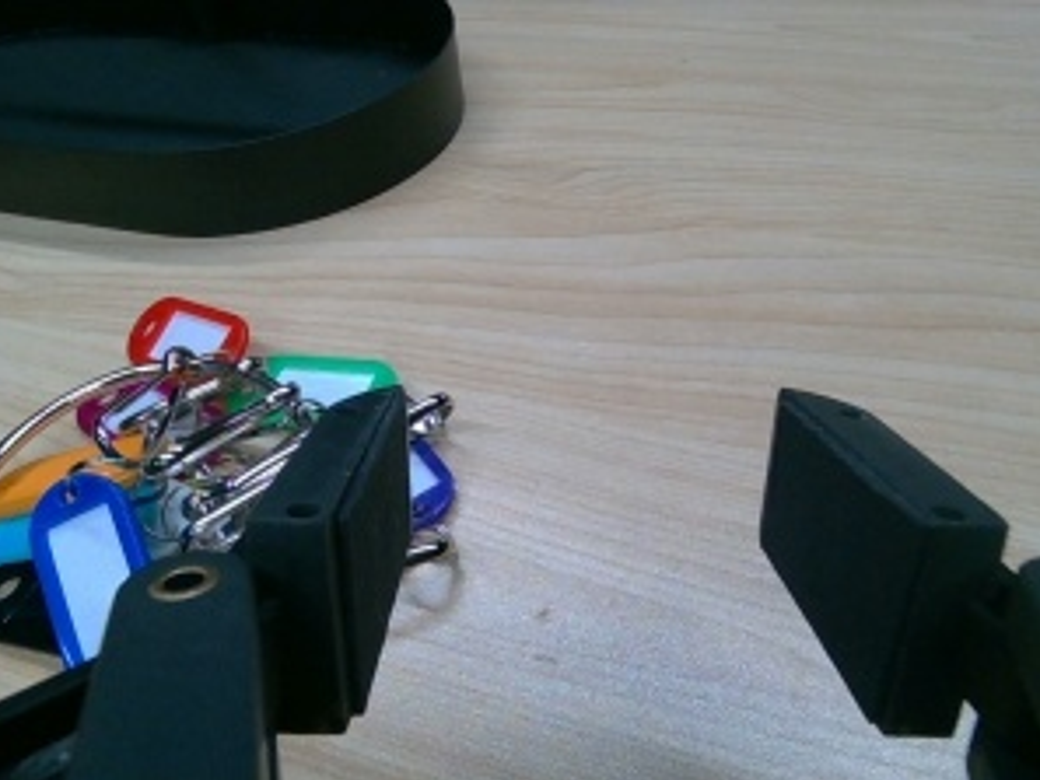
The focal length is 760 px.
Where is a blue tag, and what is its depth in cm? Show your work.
Position in the image: (89, 543)
Opposite edges: (40, 579), (144, 549)
Span in the image = sqrt((144 - 40)^2 + (579 - 549)^2) = 108 px
True span ≈ 2.1 cm
Distance = focal length * true span / span in the image = 760 * 2.1 / 108 = 14.8 cm
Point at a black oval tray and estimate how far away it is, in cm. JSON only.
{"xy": [180, 117], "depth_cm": 30.8}
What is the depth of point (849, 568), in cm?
8.2
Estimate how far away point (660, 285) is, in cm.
21.4
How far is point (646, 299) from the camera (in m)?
0.21
